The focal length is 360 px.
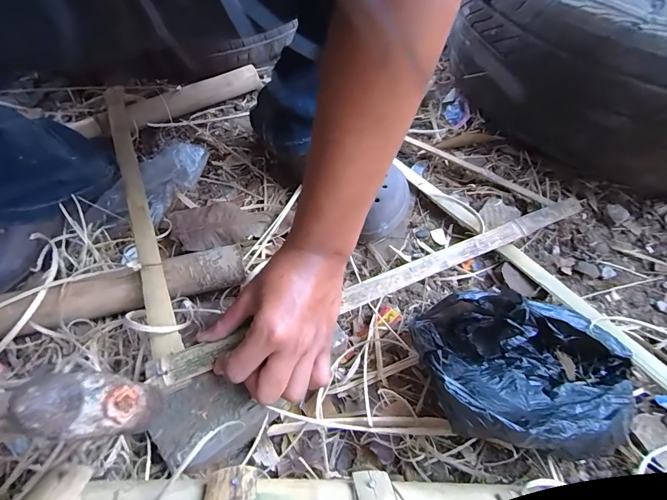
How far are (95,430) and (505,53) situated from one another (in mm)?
598

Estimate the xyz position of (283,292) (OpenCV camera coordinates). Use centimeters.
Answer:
(-3.7, 3.1, 26.6)

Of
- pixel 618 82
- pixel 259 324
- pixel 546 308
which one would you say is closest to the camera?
pixel 259 324

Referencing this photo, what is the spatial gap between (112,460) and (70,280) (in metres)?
0.176

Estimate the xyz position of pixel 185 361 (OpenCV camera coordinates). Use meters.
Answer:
(-0.117, 0.089, 0.282)

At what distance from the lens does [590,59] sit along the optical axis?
0.397 m

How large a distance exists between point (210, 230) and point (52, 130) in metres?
0.198

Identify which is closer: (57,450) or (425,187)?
(57,450)

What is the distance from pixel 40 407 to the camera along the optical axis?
155 millimetres

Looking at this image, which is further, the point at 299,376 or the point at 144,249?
the point at 144,249

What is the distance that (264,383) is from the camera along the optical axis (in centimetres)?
25.8

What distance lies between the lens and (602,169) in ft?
1.550

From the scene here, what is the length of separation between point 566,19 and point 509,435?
0.445m

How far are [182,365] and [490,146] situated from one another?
51.0 centimetres

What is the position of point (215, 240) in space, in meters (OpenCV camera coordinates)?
(-0.142, -0.011, 0.428)

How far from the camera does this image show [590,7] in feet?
1.256

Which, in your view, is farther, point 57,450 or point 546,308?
point 546,308

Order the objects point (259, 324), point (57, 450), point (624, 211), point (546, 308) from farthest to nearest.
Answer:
point (624, 211), point (546, 308), point (57, 450), point (259, 324)

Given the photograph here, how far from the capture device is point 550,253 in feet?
1.462

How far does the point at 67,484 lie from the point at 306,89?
15.11 inches

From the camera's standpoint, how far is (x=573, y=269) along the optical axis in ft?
1.420

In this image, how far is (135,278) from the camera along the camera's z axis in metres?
0.361

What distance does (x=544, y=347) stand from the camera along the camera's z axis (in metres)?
0.362
